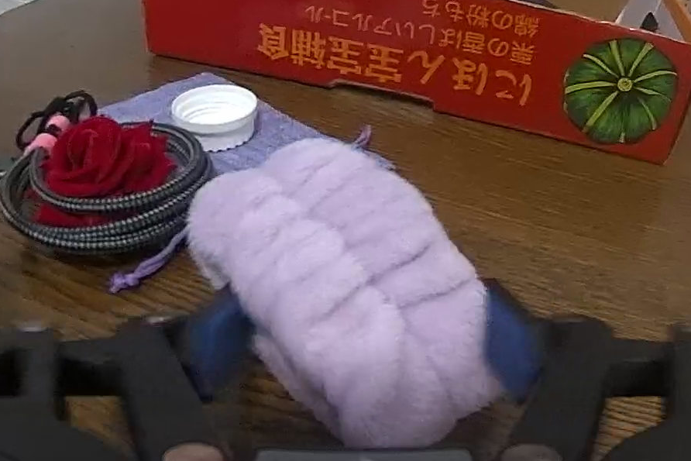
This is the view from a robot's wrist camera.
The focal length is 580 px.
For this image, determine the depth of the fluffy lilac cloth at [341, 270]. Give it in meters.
About 0.126 m
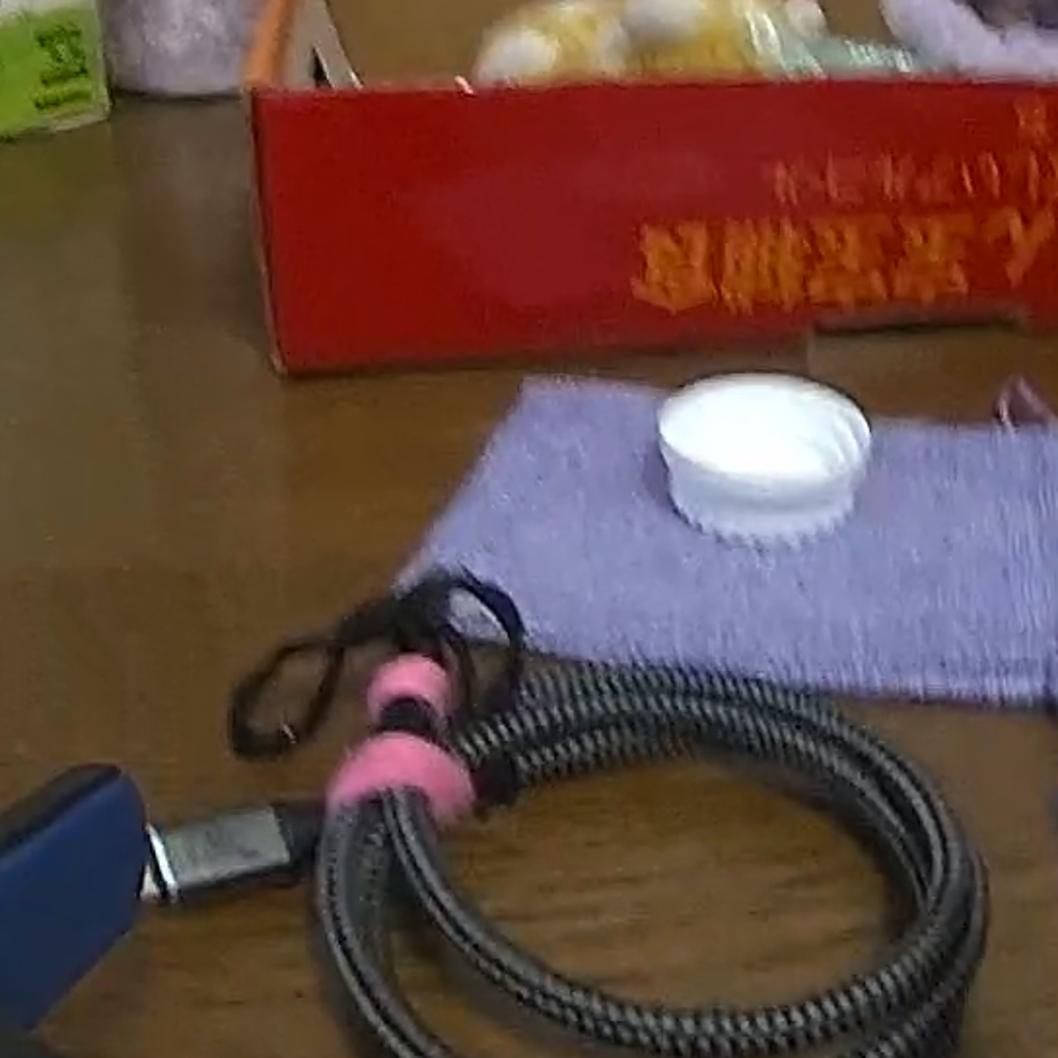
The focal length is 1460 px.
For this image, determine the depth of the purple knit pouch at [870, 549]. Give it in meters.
About 0.274 m
